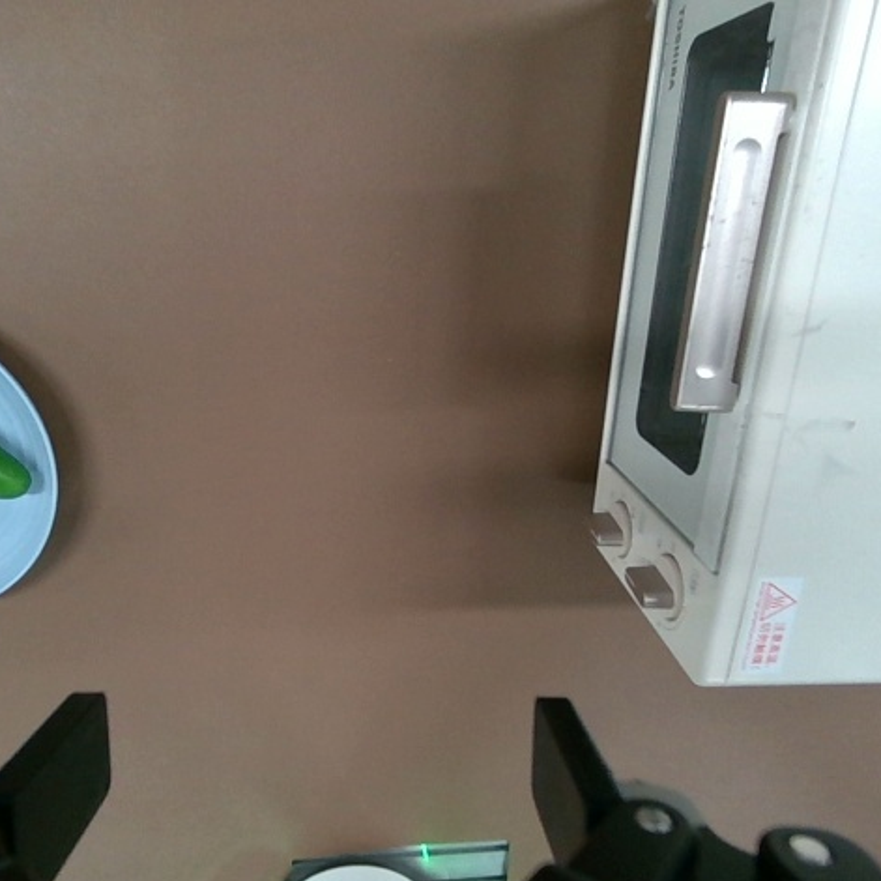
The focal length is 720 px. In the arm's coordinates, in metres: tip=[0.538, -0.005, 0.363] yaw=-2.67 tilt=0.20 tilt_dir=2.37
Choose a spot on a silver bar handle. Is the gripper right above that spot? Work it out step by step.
Silver bar handle: at (752, 120)
Where the gripper would land: (333, 363)
Offset right in the picture ≈ 0.173 m
Offset up in the picture ≈ 0.133 m
Picture right, in the arm's axes = (cos(yaw), sin(yaw)) = (cos(-2.67), sin(-2.67)) = (-0.891, -0.454)
Picture up, in the arm's axes = (-sin(yaw), cos(yaw)) = (0.454, -0.891)
Move = offset right · picture right + offset up · picture up = 0.173 · (-0.891, -0.454) + 0.133 · (0.454, -0.891) = (-0.094, -0.197) m
New position = tip + move = (0.538, -0.005) + (-0.094, -0.197) = (0.444, -0.202) m
Distance to move = √((-0.094)² + (-0.197)²) = 0.218 m
Lined up (within 0.02 m)? 0.218 ≥ 0.02, so no
